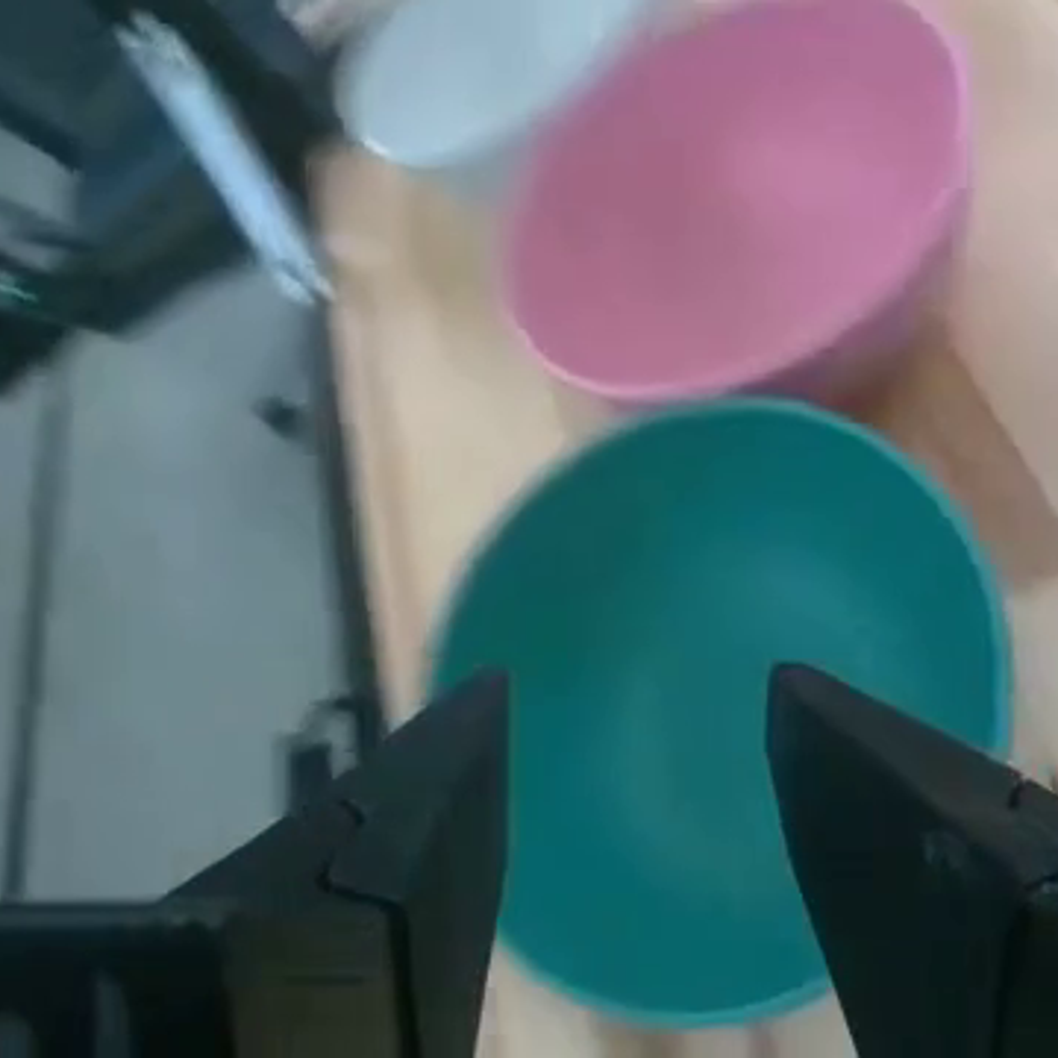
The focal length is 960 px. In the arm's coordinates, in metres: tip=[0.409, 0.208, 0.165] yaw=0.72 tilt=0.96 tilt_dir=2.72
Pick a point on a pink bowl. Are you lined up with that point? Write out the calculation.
Pink bowl: pixel (742, 189)
Going straight down, the gripper lands at: (938, 883)
Gap right in the image ≈ -0.021 m
Gap up in the image ≈ 0.235 m
Image right, in the arm's axes = (cos(yaw), sin(yaw)) = (cos(0.72), sin(0.72)) = (0.752, 0.659)
Image up, in the arm's axes = (-sin(yaw), cos(yaw)) = (-0.659, 0.752)
Move = gap right × image right + gap up × image up = -0.021 × (0.752, 0.659) + 0.235 × (-0.659, 0.752) = (-0.171, 0.163) m
Goal = tip + move = (0.409, 0.208) + (-0.171, 0.163) = (0.238, 0.371) m
Distance to move = √((-0.171)² + 0.163²) = 0.236 m
Lined up (within 0.02 m)? 0.236 ≥ 0.02, so no
